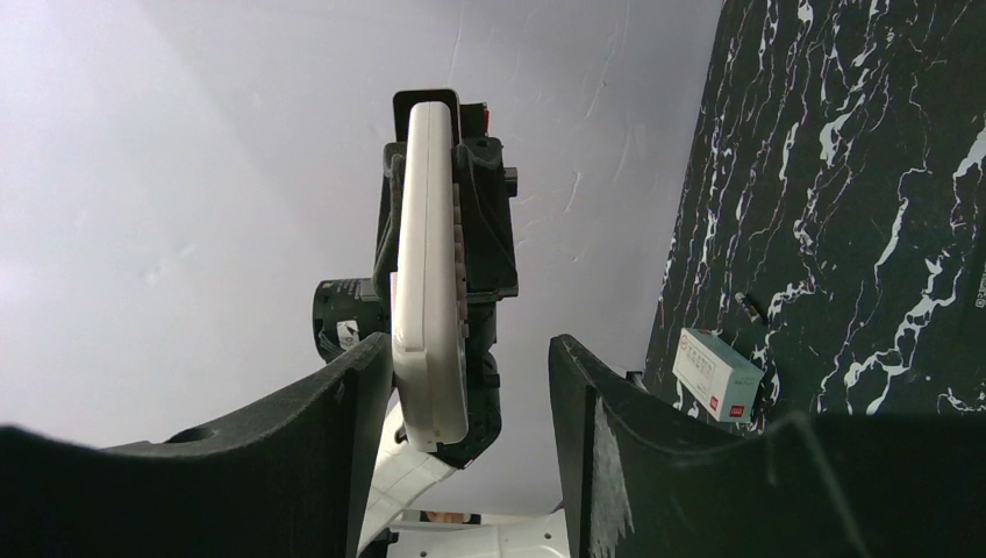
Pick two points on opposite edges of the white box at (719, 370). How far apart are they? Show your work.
Actual span ≈ 6.1 cm
Edges: (697, 399), (734, 351)
Span in the image = √((734 − 697)² + (399 − 351)²) = 61 px
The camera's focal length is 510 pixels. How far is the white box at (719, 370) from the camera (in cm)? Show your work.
Depth = focal length × actual span ÷ span in the image = 510 × 6.1 ÷ 61 = 51.0 cm
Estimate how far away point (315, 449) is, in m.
0.084
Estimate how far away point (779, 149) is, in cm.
48.2
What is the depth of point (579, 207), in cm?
70.3
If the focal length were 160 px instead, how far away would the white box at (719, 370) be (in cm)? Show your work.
Depth = focal length × actual span ÷ span in the image = 160 × 6.1 ÷ 61 = 16.0 cm
